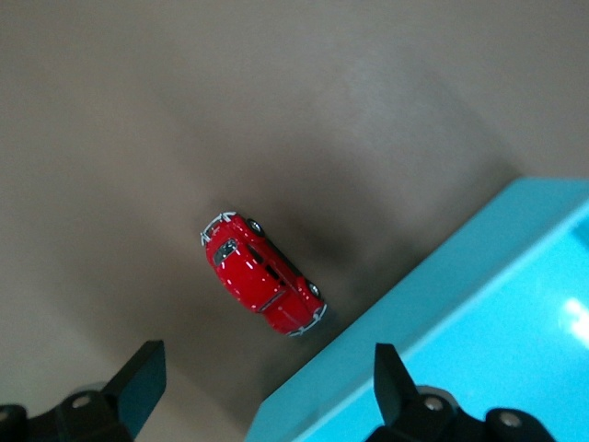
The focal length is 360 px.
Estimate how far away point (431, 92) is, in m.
0.25
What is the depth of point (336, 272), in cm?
28.6
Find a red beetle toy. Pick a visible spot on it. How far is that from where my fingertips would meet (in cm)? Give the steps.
Where the fingertips would meet: at (273, 352), depth ≈ 16.4 cm
Red beetle toy: at (252, 269), depth ≈ 25.5 cm
Forward = object depth − fingertip depth = 25.5 − 16.4 = 9.1 cm
Right of the fingertips ≈ -2.1 cm
Down from the fingertips ≈ -2.6 cm
Straight-line distance = √(forward² + right² + down²) = √(9.1² + (-2.1)² + (-2.6)²) = 9.7 cm
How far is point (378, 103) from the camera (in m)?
0.25
